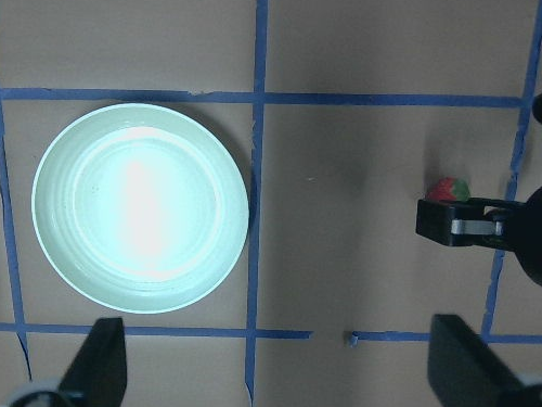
Q: Figure out the distance from the fingertips to the pale mint plate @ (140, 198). A rough figure will do.
A: about 13 inches
